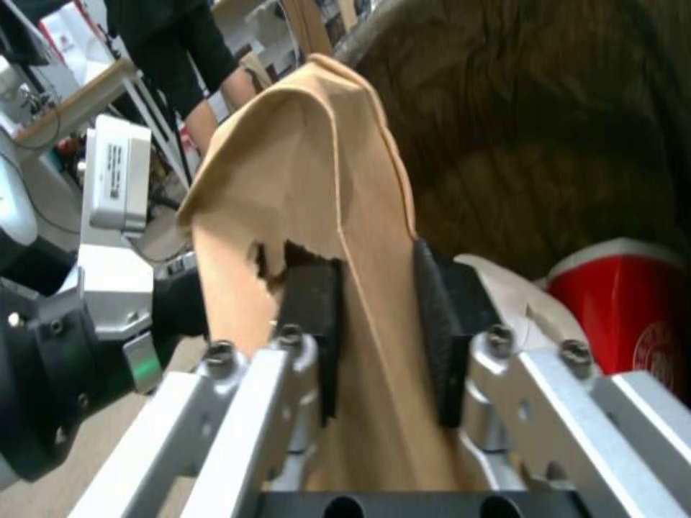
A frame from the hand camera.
Pixel [250, 87] is at a depth of 149cm.
